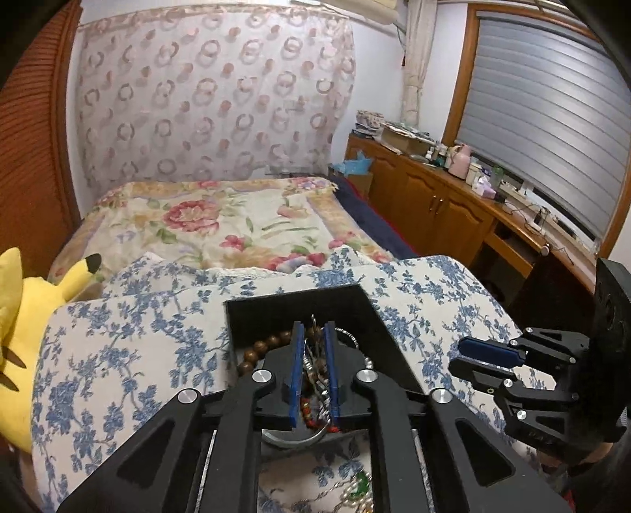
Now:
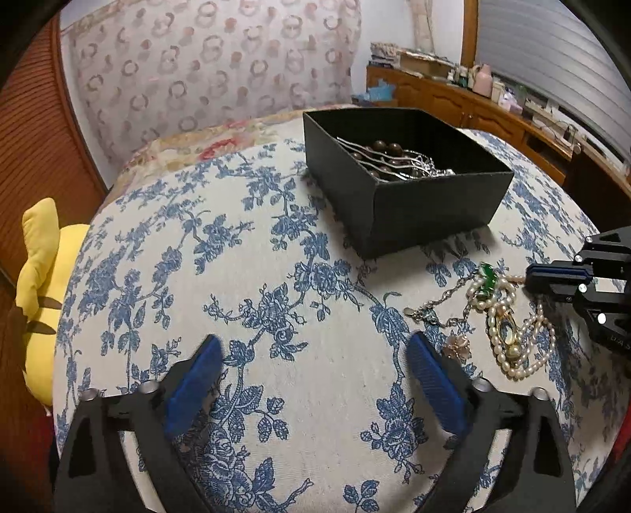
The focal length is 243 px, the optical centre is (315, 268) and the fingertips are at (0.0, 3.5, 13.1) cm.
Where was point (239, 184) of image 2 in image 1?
[169, 347]
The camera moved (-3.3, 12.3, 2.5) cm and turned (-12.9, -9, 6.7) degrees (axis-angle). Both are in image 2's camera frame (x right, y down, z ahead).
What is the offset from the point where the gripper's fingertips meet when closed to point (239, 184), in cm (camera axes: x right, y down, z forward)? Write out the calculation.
Same point in image 1: (169, 347)
Lens distortion: too large to triangulate
Depth ≈ 21.0 cm
Right of the camera ≈ -7.1 cm
Down from the camera ≈ -7.9 cm
Offset = (right, down, depth) − fingertips = (-7.1, -7.9, 21.0) − (0.0, 3.5, 13.1) = (-7.1, -11.4, 7.9) cm
Would the fingertips close on that exact spot? no
